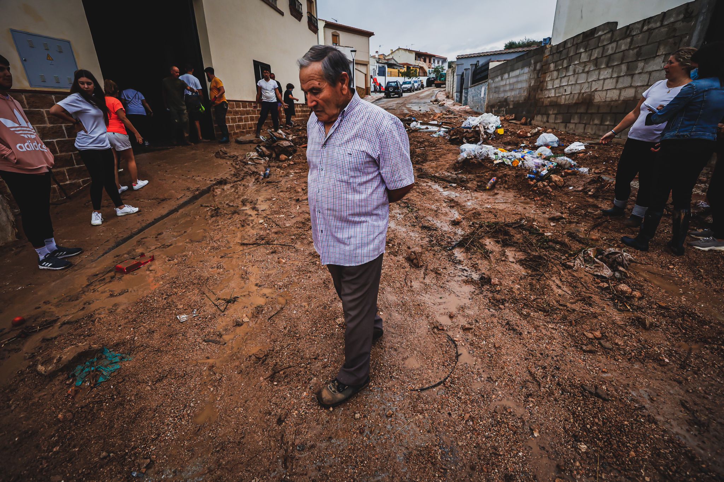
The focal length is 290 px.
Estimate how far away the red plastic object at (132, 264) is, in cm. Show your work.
Edges: (115, 271), (154, 255)
True size ≈ 39.8 cm
Size in pixels = sqrt((154 - 115)^2 + (271 - 255)^2) = 42 px
Depth = focal length * true size / size in pixels = 290 * 39.8 / 42 = 274.8 cm
